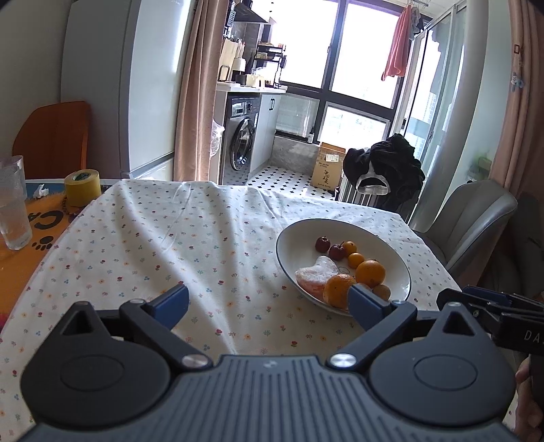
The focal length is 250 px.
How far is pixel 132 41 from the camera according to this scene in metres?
0.618

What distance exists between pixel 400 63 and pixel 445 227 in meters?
1.369

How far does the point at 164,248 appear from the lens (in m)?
0.337

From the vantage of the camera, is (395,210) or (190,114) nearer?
(190,114)

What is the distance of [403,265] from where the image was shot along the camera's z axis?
35.0 centimetres

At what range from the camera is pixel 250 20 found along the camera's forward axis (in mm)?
1768

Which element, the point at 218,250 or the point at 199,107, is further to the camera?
the point at 199,107

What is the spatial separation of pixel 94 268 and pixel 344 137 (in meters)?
2.871

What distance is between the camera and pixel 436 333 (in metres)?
0.063

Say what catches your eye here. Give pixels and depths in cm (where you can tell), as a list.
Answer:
- clear glass (13, 204)
- yellow tape roll (82, 188): 38.1 cm
- flowered tablecloth (152, 245): 33.0 cm

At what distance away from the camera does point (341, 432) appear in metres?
0.036

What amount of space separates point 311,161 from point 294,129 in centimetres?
42.6

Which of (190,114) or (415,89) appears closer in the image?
(190,114)

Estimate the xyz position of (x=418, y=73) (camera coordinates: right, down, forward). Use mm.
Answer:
(1293, -1323, 1612)

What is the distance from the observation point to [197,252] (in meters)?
0.357

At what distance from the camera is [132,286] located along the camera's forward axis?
0.902 feet

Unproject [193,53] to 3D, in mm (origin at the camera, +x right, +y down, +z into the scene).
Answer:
(-351, -805, 935)

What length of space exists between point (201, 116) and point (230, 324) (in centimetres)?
116.8
